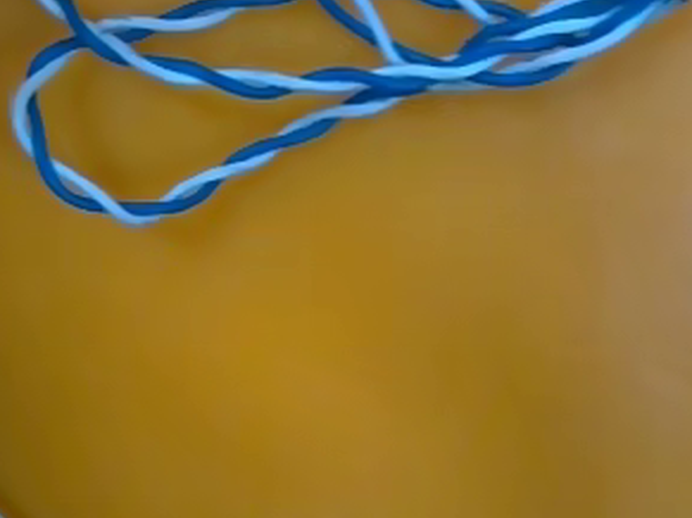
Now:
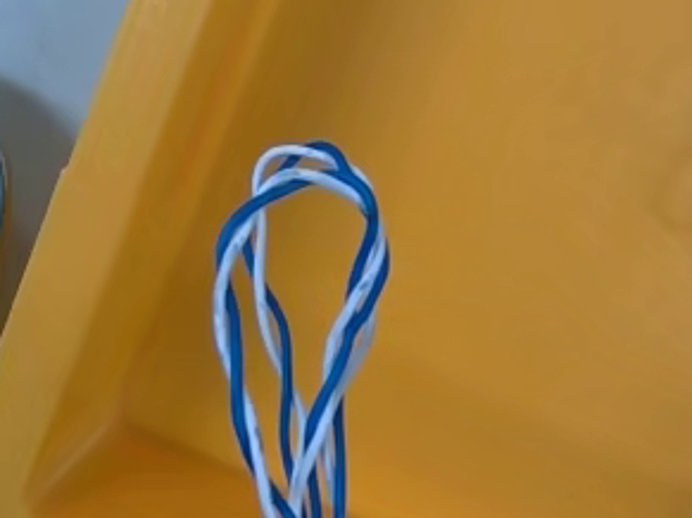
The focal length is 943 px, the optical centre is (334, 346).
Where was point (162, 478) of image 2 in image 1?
out of view
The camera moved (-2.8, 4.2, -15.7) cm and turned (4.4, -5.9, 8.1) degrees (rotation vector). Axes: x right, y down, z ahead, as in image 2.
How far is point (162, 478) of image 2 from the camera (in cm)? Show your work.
Match in image 1: out of view, so can't triangulate
Depth ≈ 25.7 cm
